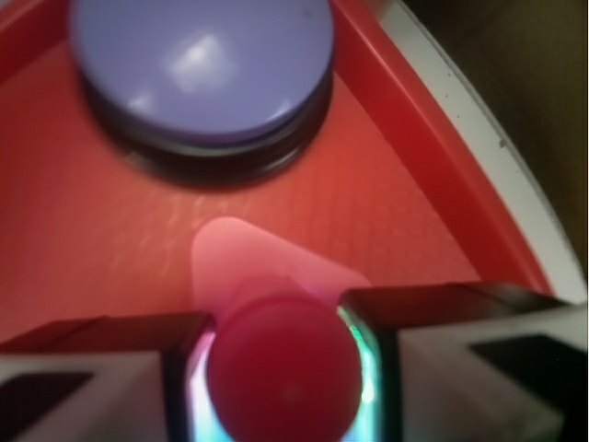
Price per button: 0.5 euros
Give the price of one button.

0.5 euros

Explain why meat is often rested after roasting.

Resting lets the meat keep more of its juices when it is cut.

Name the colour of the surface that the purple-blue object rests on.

The surface under it is red.

Checking: how far is the surface at <303, 261> from my camera right now?

About 11.4 cm.

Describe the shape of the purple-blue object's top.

The top of the purple-blue object is round.

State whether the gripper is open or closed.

Open, with its fingers apart

